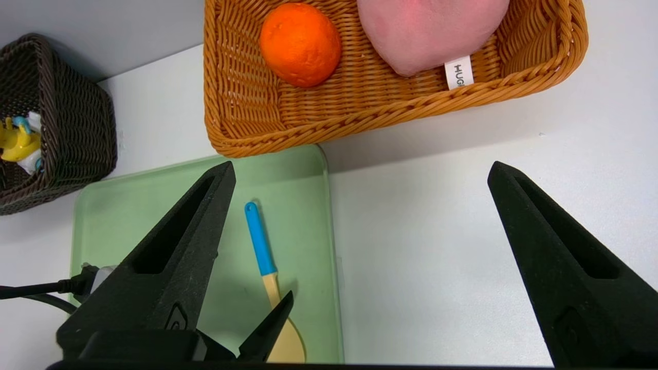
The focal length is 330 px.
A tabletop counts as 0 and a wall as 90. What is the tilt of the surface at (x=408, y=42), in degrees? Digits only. 49
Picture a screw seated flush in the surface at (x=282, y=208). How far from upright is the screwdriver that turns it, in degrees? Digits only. 0
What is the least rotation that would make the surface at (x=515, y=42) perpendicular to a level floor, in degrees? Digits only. 16
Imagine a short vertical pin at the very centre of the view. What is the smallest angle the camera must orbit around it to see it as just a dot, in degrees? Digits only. 24
